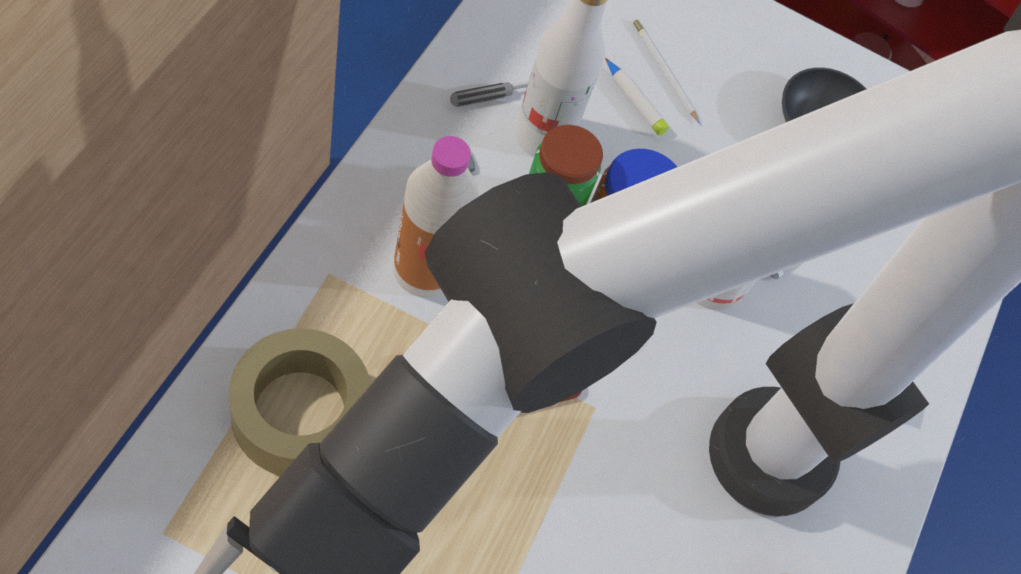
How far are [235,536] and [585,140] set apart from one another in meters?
0.560

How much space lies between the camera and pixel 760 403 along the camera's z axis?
1072mm

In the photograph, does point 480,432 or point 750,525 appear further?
point 750,525

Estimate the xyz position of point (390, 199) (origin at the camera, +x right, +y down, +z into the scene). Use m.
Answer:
(-0.114, -0.083, 1.145)

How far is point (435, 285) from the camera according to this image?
108.3 cm

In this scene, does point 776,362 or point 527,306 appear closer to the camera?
point 527,306

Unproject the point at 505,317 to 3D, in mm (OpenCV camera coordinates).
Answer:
(-2, 15, 588)

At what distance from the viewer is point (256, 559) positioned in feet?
3.182

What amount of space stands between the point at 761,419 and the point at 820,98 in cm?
42.6

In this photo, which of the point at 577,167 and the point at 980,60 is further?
the point at 577,167

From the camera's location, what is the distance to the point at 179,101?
4.636ft

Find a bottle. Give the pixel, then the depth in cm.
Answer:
(430, 211), 97.9 cm

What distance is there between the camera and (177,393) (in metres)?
1.022

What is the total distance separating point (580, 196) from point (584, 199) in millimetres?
14

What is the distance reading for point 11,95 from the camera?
42.47 inches

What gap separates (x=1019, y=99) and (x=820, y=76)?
2.561 ft

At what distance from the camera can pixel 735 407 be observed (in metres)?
1.066

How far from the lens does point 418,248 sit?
1.029 m
